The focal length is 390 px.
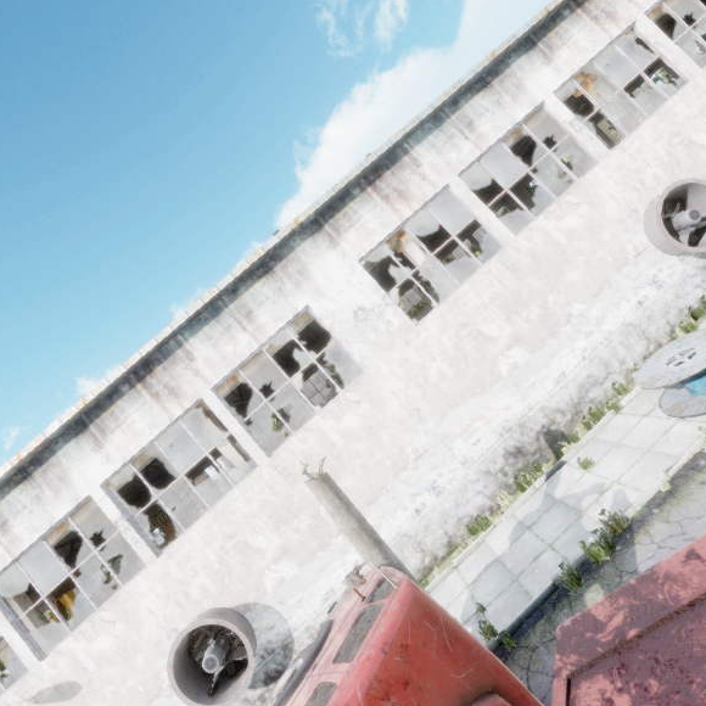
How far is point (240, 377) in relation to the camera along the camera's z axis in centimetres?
1426

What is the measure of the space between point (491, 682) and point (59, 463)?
12104 millimetres

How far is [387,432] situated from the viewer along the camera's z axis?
11.2 m

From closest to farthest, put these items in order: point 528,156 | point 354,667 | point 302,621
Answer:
point 354,667 → point 302,621 → point 528,156

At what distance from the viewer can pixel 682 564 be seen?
246 cm

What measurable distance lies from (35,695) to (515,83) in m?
22.5

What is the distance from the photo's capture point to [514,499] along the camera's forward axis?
10.8 meters

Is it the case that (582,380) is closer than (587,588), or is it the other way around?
(587,588)

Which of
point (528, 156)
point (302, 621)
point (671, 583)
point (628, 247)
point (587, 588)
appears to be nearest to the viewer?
point (671, 583)

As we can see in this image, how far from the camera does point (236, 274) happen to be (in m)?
11.2

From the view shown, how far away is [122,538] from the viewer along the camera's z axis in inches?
798

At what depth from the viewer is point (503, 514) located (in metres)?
10.4

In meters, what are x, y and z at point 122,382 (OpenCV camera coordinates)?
(-6.71, 0.85, 11.35)

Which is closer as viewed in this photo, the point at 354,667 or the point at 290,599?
the point at 354,667

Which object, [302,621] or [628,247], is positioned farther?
[628,247]

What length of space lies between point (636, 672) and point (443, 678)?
2.38 m

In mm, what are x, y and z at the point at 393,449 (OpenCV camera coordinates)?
(1171, 2763, 11210)

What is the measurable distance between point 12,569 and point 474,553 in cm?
1561

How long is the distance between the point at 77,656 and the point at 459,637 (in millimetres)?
12001

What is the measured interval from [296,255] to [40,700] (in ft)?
46.2

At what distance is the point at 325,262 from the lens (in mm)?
11651

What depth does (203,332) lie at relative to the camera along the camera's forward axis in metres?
11.5

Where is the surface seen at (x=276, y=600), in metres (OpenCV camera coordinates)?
(-2.10, 6.84, 10.87)
